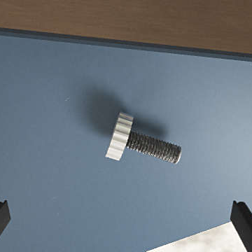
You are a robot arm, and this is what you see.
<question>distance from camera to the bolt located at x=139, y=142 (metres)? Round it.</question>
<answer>0.15 m</answer>
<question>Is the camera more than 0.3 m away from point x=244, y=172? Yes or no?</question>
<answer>no</answer>
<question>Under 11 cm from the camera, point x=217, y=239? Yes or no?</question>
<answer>no</answer>
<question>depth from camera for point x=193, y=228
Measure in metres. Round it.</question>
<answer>0.19 m</answer>
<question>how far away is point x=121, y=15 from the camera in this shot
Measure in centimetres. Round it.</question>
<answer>88 cm</answer>
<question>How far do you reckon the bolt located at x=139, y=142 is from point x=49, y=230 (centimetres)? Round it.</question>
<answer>12 cm</answer>
